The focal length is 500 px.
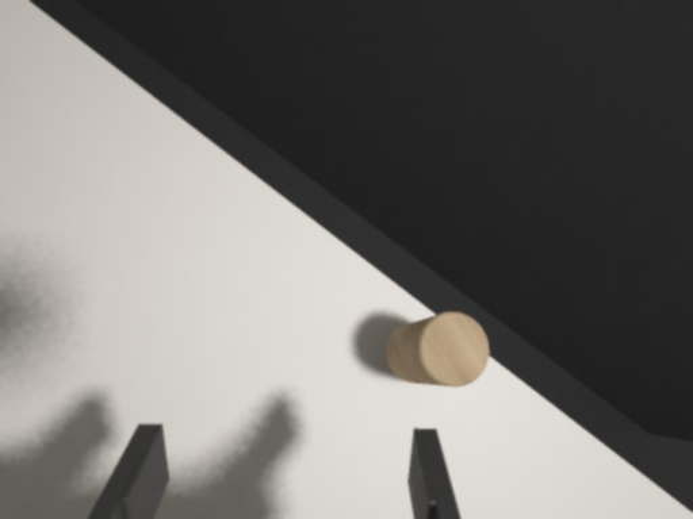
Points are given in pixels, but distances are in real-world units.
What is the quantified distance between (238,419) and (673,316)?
0.63 metres

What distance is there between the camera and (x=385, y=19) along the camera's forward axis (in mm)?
520

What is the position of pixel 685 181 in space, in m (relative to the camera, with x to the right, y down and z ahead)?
(0.312, -0.072, 0.457)

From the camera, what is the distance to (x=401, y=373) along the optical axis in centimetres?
22.3

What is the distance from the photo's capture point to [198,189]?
238mm

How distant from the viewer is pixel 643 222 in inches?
20.94

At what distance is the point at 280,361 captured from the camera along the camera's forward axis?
228mm

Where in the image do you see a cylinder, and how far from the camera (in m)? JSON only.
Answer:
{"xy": [439, 350], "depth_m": 0.189}

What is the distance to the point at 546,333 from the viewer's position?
918mm

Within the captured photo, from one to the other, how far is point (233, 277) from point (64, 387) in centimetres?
8.4

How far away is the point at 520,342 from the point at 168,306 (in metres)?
0.91

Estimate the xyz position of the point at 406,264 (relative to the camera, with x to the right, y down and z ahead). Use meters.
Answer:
(0.121, 0.010, 1.000)

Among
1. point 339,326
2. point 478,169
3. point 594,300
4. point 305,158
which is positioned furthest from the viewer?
point 305,158

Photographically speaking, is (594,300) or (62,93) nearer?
(62,93)

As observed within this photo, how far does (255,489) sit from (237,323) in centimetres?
7.2

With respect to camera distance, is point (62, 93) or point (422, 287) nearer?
point (62, 93)

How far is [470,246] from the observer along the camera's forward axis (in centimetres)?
82.1

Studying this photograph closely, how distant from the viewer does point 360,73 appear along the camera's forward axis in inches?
24.45
